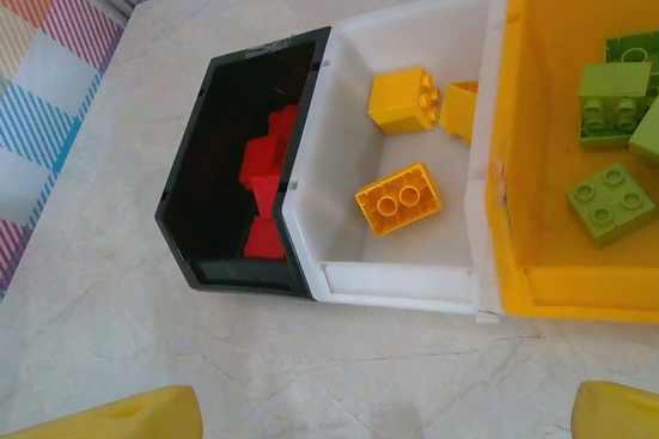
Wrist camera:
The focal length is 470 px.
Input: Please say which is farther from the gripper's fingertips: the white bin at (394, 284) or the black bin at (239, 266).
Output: the black bin
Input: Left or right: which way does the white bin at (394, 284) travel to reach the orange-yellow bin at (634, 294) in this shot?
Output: right
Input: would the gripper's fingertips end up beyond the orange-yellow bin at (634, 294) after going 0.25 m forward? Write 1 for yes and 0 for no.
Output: 1
